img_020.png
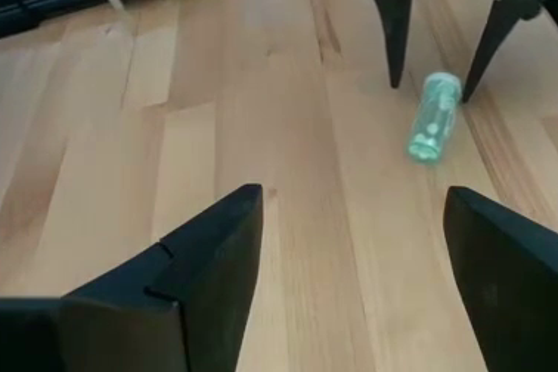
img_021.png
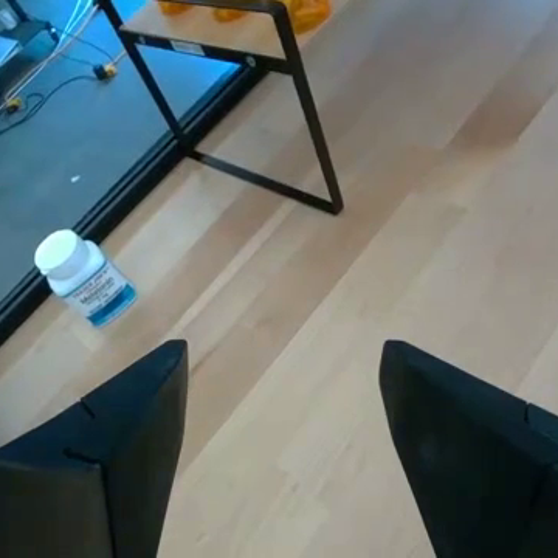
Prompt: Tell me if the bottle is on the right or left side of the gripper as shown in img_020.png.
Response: Right.

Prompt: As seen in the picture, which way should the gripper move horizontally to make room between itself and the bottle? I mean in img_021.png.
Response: Right.

